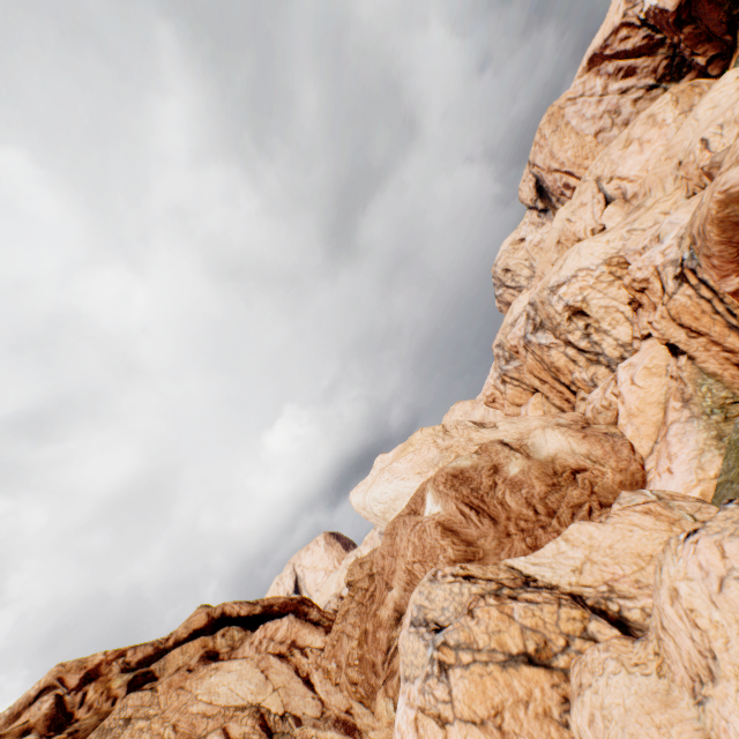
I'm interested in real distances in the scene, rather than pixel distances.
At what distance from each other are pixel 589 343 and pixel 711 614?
3462cm

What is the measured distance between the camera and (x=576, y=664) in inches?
566

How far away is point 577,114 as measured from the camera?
249 ft

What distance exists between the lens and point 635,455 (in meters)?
26.3

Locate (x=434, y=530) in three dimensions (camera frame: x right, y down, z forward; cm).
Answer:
(391, 966, 2216)

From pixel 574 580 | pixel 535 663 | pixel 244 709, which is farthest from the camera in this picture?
pixel 244 709

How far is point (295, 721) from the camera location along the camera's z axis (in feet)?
65.0

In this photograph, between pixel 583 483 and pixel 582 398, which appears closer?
pixel 583 483

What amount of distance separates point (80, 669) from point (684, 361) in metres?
43.8

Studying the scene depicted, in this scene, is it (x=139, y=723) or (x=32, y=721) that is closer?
(x=139, y=723)

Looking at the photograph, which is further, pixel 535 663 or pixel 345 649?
pixel 345 649

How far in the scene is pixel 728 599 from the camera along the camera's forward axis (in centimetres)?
930

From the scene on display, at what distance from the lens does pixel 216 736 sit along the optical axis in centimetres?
1855

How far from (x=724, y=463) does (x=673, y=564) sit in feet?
48.8

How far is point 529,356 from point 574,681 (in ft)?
134

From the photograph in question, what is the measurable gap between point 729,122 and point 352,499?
4685cm

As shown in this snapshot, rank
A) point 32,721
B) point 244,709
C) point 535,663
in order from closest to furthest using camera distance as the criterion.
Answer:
point 535,663, point 244,709, point 32,721

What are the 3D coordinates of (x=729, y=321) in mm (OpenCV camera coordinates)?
(18723, -2494, 19234)

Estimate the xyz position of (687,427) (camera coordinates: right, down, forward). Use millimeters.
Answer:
(19694, 3610, 22875)

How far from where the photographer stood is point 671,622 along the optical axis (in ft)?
34.6

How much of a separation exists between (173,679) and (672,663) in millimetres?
25624

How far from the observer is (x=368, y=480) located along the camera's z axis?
42500mm

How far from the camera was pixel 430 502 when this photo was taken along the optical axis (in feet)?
77.2
